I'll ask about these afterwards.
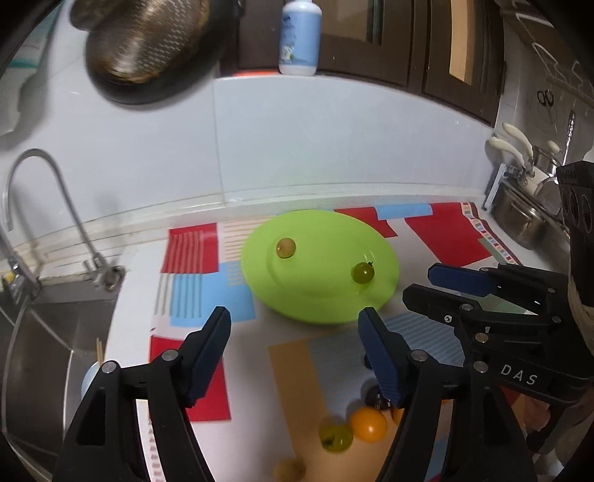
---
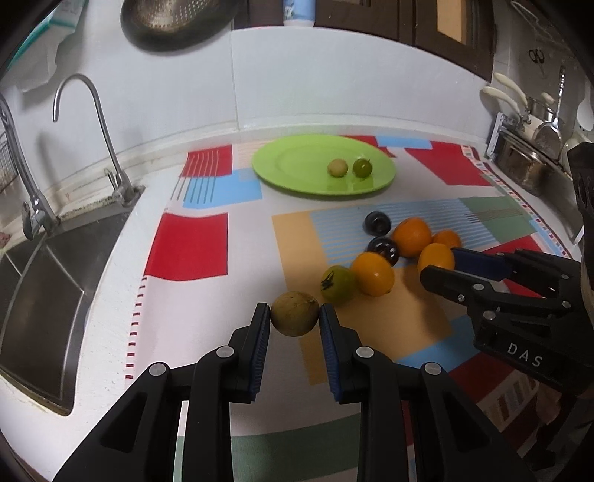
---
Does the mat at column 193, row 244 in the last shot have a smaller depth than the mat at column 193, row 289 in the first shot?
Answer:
yes
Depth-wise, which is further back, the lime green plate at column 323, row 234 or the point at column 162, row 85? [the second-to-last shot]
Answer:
the lime green plate at column 323, row 234
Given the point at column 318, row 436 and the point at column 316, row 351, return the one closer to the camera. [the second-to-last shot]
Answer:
the point at column 318, row 436
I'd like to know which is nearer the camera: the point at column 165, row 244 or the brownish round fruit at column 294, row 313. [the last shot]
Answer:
the brownish round fruit at column 294, row 313
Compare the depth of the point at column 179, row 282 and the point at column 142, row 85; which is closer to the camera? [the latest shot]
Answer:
the point at column 179, row 282
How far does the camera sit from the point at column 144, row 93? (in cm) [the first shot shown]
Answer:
approximately 19.2 centimeters
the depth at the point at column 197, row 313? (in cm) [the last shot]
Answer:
approximately 16.8 centimeters
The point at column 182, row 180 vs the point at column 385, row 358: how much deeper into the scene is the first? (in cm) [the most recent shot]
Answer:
approximately 23.1 centimeters
